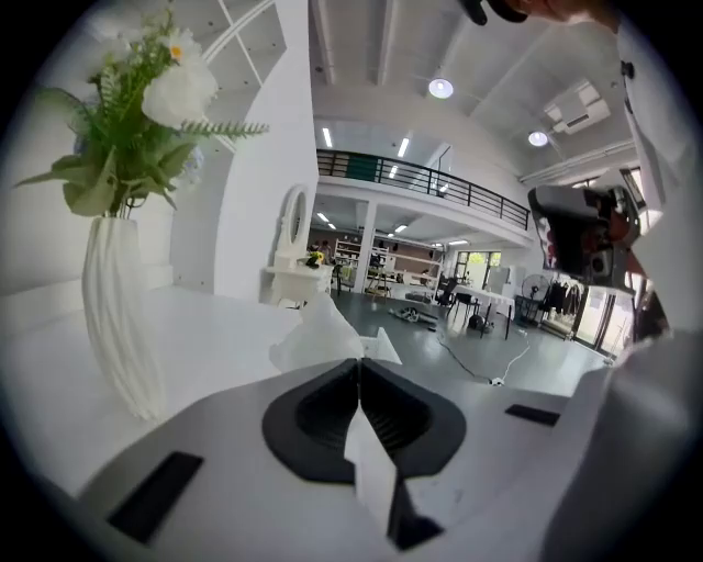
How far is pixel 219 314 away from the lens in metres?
0.375

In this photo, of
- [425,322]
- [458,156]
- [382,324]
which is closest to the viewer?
[382,324]

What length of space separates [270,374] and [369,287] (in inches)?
170.63

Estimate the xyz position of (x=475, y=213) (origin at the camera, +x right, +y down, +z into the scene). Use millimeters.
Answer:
(3343, -1863, 3860)

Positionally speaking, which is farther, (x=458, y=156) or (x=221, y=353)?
(x=458, y=156)

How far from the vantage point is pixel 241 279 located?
963 millimetres

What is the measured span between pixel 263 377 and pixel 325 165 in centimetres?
483.0

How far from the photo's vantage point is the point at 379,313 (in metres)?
3.050

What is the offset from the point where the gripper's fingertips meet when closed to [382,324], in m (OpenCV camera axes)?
(0.431, 0.654, 2.457)

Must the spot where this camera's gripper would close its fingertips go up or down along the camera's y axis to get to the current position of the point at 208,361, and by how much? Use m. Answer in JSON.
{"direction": "down", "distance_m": 0.087}

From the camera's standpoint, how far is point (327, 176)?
3.743 metres

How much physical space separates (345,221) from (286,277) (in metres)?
4.960

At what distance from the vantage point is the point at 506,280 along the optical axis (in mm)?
4429

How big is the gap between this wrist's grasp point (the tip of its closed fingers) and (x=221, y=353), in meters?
0.299

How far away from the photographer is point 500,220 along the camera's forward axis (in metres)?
3.874

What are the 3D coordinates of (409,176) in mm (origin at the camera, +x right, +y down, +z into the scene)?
(1462, -2825, 3955)

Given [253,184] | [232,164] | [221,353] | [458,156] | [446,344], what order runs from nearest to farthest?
[221,353] < [232,164] < [253,184] < [446,344] < [458,156]

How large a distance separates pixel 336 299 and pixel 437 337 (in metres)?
2.083

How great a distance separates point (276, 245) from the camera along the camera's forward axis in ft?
4.706

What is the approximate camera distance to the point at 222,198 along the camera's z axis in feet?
1.442

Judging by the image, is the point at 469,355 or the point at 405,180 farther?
the point at 405,180

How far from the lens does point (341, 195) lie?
3.920 meters

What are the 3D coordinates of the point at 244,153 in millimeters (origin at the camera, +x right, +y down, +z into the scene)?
(-611, -703, 680)

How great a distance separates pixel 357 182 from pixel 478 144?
4.117 m

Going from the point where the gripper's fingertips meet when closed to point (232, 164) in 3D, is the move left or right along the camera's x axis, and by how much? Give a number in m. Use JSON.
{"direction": "left", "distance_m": 0.432}

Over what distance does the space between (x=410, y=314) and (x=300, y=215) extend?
2.462 metres

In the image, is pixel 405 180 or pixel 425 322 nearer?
pixel 425 322
